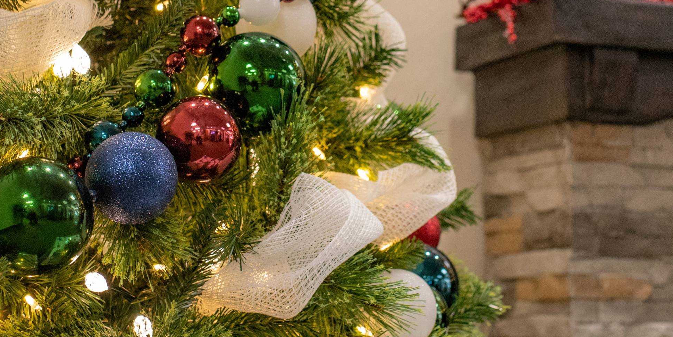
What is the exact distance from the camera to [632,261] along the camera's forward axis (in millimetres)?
1828

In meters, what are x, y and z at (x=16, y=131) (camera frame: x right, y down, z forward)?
(-0.19, -0.02, 0.63)

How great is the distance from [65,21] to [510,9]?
4.14 ft

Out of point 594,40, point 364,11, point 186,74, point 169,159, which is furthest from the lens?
point 594,40

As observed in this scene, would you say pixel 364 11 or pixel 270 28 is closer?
pixel 270 28

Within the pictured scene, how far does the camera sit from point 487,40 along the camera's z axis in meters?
1.96

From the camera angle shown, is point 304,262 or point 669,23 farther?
point 669,23

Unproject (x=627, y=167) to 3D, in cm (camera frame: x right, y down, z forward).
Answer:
(51, 0, 184)

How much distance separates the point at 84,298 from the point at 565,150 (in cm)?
126

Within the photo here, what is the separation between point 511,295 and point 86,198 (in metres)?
1.39

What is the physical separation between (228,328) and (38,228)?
16 centimetres

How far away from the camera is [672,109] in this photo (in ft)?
6.13

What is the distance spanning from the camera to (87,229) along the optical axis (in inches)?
24.6

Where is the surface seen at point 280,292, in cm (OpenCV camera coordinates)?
(-4, 8, 68)

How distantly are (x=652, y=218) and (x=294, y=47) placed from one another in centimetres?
121

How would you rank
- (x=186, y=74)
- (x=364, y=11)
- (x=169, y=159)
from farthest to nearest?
(x=364, y=11) > (x=186, y=74) > (x=169, y=159)

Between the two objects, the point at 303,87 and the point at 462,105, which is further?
the point at 462,105

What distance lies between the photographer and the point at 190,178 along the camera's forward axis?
2.31ft

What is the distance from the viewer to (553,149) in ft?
6.09

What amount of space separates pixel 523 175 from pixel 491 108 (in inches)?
5.8

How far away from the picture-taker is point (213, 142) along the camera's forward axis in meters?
0.68

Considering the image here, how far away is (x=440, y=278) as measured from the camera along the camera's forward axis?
2.85 feet

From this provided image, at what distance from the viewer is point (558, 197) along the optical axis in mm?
1823
